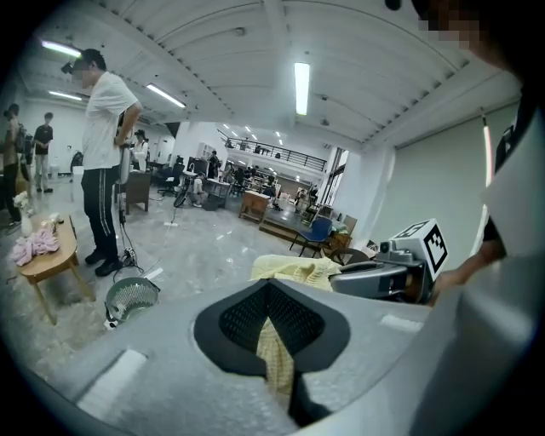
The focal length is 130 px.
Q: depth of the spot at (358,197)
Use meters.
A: 2.60 m
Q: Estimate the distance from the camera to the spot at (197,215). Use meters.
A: 2.70 m
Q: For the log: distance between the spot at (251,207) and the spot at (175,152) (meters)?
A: 3.79 m
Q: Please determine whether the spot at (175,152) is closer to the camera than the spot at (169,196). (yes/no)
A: no
